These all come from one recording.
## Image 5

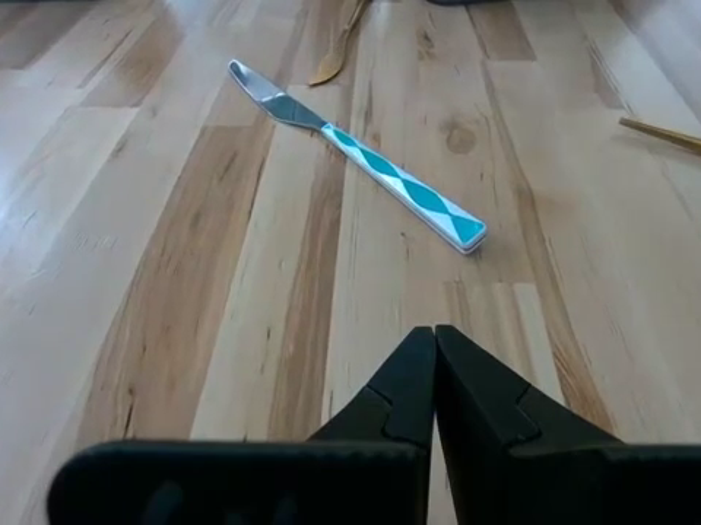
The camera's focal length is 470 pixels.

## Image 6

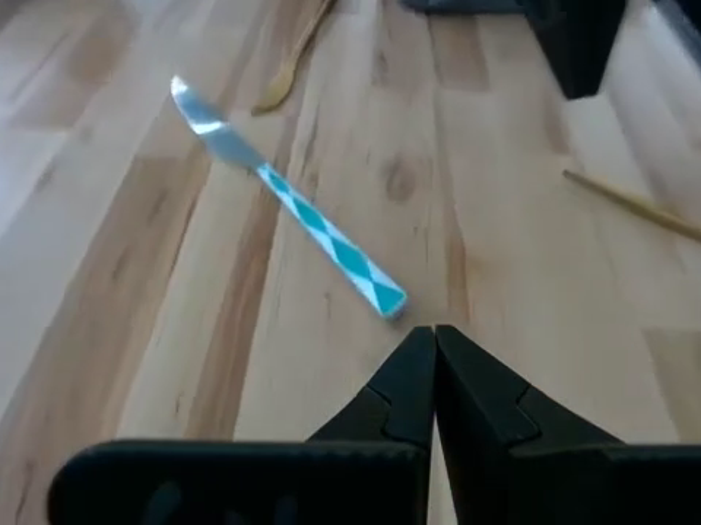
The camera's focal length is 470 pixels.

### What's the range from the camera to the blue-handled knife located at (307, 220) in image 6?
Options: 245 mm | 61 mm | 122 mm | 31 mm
245 mm

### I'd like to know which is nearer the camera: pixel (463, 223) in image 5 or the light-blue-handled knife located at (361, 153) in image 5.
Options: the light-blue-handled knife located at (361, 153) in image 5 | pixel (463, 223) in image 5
pixel (463, 223) in image 5

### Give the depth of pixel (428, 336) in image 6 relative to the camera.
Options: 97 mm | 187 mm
97 mm

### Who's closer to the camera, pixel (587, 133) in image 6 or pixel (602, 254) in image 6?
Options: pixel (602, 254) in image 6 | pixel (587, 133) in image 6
pixel (602, 254) in image 6

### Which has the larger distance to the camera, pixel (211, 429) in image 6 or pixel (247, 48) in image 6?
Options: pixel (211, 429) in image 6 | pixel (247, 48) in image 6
pixel (247, 48) in image 6

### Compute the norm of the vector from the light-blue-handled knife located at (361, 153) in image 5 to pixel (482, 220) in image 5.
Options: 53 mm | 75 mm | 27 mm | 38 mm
75 mm

